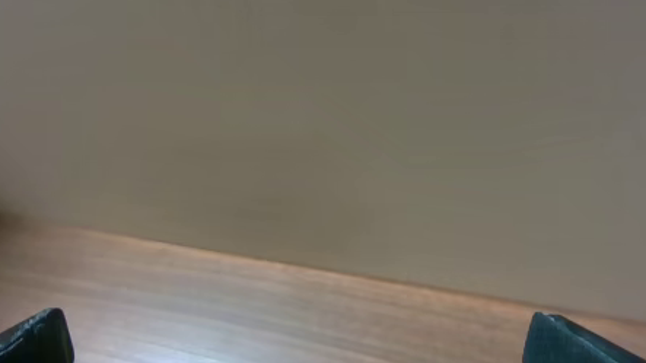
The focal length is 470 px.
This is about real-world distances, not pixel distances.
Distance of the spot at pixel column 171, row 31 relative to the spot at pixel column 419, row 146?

0.233 meters

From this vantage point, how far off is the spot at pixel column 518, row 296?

0.504 meters

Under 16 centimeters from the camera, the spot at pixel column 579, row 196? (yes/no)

no

